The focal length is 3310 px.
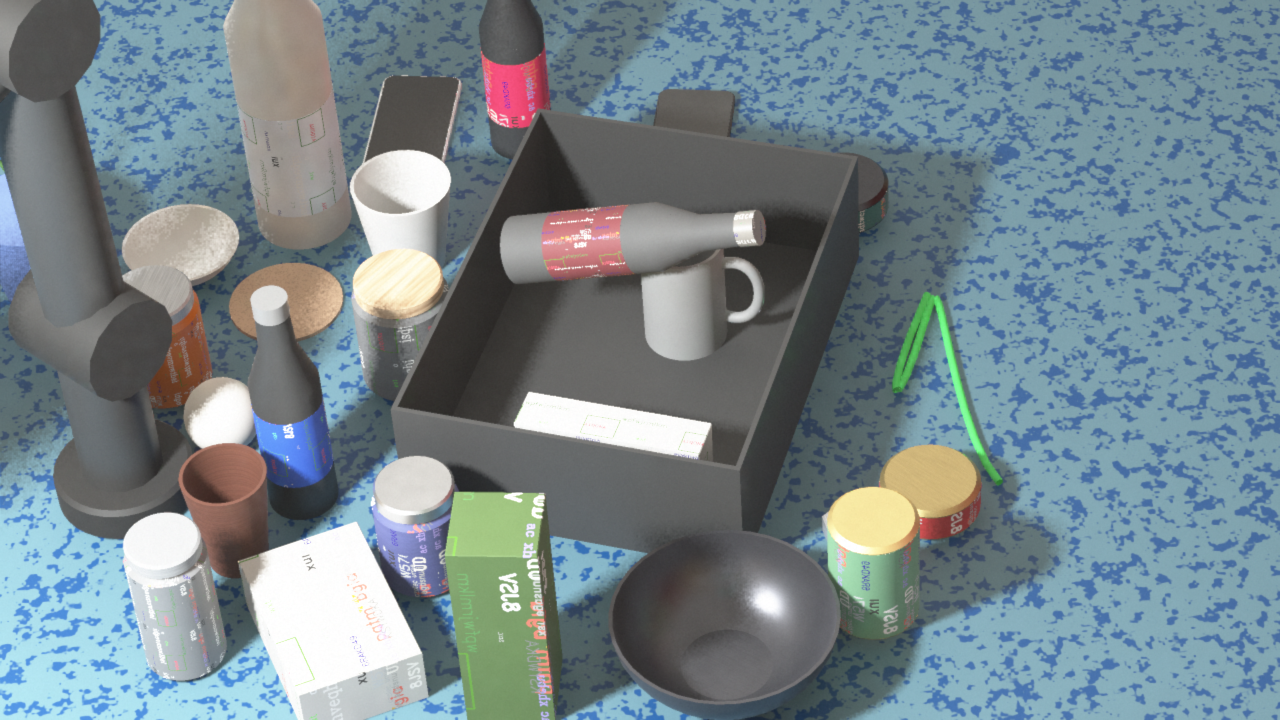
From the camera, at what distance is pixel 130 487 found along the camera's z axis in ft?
9.21

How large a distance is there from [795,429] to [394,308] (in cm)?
36.2

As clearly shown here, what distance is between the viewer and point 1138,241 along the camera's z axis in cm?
302.1

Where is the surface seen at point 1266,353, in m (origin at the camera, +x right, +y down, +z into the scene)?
(0.551, -0.006, 2.907)

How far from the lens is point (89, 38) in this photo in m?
2.50

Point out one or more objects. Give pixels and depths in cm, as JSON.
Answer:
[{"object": "box", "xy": [333, 627], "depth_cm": 265.8}]

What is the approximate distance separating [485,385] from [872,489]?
0.42 metres

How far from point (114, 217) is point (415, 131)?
298 mm

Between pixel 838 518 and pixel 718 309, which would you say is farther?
pixel 718 309

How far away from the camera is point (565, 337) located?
2.96 meters

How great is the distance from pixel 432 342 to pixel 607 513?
0.701ft

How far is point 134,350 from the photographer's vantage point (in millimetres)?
2701

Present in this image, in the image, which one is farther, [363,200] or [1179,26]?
[1179,26]

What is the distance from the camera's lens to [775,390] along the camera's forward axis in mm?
2758

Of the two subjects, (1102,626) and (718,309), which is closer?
(1102,626)

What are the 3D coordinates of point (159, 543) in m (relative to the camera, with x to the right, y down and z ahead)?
(-0.381, 0.145, 2.621)

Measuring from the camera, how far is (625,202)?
3059 mm

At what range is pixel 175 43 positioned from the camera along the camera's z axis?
130.18 inches
